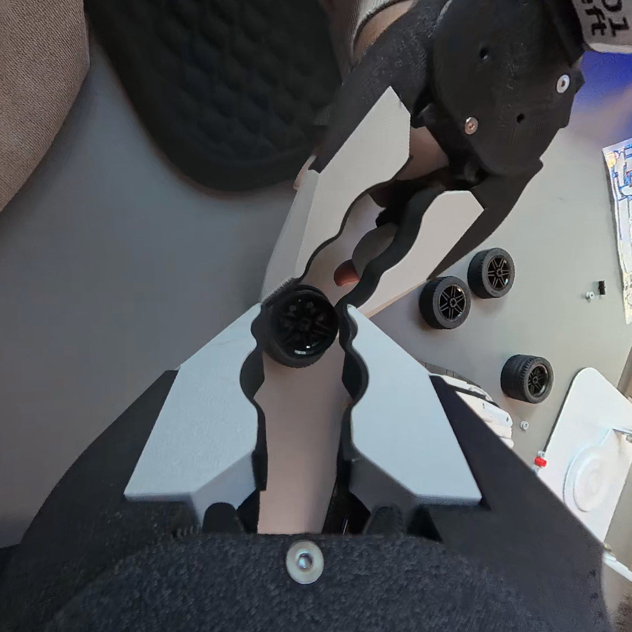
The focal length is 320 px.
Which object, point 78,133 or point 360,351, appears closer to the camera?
point 360,351

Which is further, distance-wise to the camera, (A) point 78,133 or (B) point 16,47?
(A) point 78,133

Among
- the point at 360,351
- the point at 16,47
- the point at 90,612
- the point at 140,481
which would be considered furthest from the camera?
the point at 16,47

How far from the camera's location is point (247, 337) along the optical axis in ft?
0.35

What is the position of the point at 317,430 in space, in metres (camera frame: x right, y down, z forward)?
(0.001, 0.085, 0.228)

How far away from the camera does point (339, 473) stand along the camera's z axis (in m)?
0.23

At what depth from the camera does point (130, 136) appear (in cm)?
18.0

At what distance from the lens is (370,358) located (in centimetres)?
10.0

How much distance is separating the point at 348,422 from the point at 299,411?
0.15m

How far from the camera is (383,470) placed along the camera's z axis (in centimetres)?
6.5

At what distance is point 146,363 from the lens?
182 millimetres

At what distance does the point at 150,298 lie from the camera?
183 millimetres

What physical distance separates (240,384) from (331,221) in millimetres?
84

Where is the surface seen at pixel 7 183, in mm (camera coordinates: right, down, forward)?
(-142, -60, 148)

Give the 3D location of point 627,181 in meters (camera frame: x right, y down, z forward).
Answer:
(0.351, -0.149, 0.385)

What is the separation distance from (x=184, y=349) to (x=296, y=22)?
0.20 metres

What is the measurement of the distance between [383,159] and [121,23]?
5.82 inches

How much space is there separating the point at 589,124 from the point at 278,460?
17.78 inches

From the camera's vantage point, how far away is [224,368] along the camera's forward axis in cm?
9.3

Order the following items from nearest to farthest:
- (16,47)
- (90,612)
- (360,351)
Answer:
(90,612), (360,351), (16,47)

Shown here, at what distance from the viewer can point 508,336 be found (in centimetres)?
31.2

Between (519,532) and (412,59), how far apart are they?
5.95 inches

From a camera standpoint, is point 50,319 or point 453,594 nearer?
point 453,594
